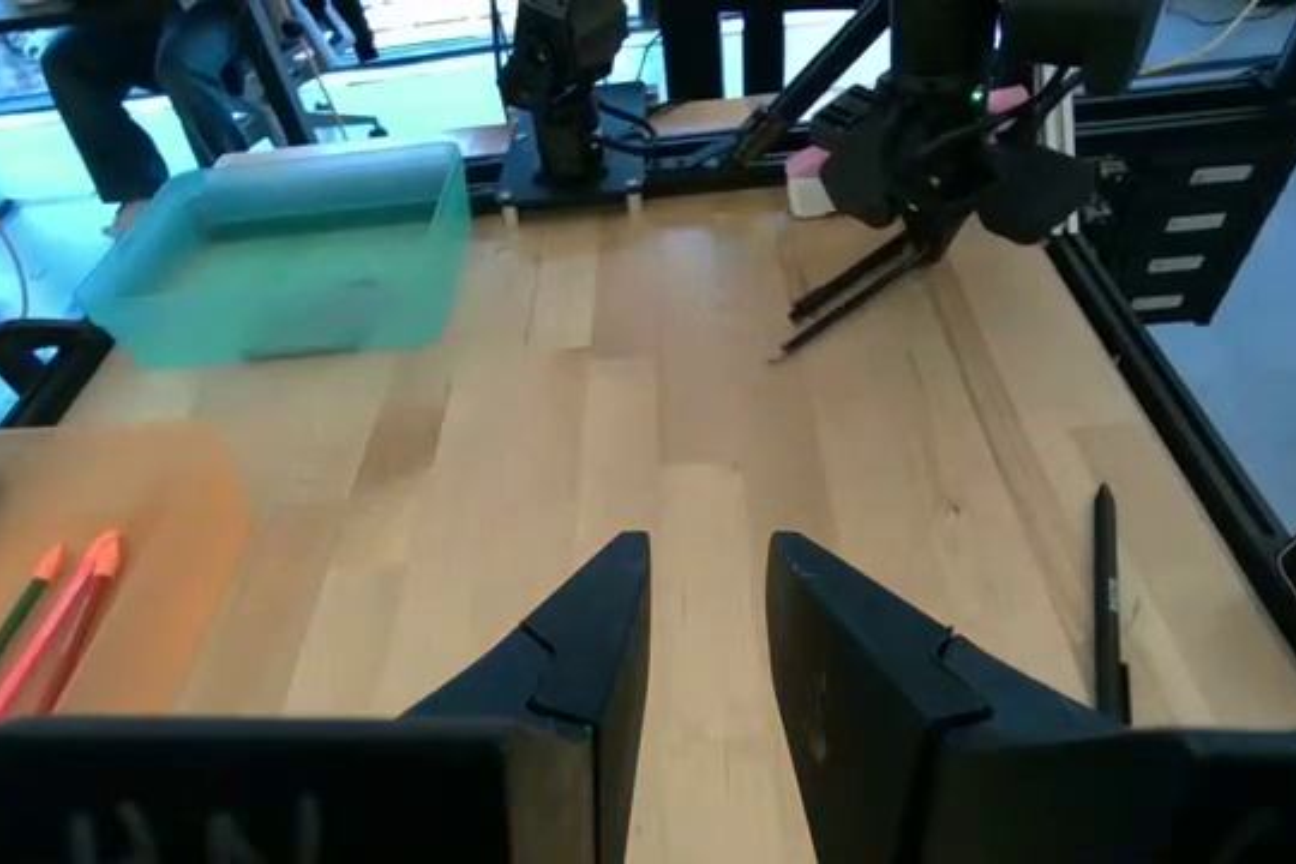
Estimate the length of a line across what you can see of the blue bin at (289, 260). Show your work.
Physical size ≈ 27.5 cm
Edge pixels: (85, 281), (467, 240)
Size in pixels = √((467 − 85)² + (281 − 240)²) = 384 px
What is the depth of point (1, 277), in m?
2.614
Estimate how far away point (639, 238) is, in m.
0.634
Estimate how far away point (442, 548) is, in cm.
43.7
